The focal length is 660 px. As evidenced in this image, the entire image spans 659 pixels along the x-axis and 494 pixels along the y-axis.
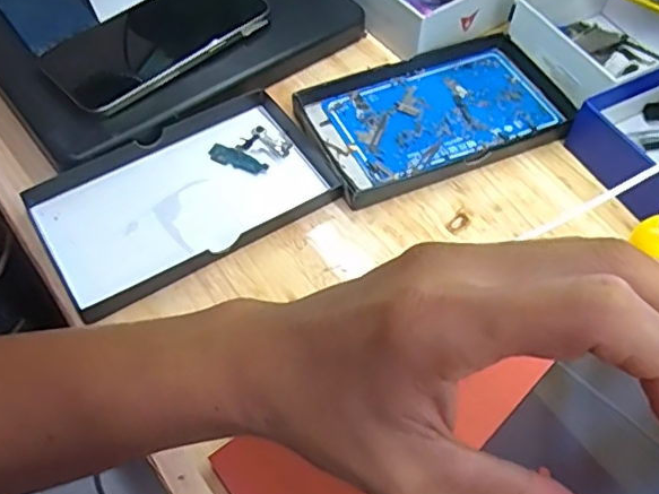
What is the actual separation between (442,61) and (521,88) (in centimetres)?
6.2

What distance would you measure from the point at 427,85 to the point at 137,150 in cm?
21.1

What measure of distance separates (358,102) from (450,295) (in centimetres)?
31.8

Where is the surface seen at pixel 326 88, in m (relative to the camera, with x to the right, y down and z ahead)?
(-0.002, -0.113, 0.470)

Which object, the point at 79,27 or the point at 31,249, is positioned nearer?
the point at 31,249

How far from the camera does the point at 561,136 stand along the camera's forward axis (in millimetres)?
452

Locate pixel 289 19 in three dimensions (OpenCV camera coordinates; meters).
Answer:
(-0.030, -0.170, 0.491)

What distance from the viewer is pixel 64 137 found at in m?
0.42

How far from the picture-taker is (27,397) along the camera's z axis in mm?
244

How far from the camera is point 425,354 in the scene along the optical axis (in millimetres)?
171

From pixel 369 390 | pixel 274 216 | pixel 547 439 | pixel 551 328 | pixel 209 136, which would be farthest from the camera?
pixel 209 136

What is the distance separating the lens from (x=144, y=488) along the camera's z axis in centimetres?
112.0

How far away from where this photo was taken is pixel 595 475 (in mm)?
209

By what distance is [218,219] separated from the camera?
0.40m

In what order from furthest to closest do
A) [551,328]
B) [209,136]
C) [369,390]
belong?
1. [209,136]
2. [369,390]
3. [551,328]

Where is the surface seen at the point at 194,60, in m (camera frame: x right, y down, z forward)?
(-0.094, -0.130, 0.455)

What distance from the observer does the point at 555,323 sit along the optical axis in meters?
0.15

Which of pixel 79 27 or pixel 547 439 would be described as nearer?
pixel 547 439

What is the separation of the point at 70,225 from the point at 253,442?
18.7 cm

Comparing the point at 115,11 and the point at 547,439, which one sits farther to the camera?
the point at 115,11

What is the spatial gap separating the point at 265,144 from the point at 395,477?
30.1cm

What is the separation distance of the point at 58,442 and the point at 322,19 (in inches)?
14.46

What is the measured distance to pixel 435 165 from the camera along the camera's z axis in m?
0.43
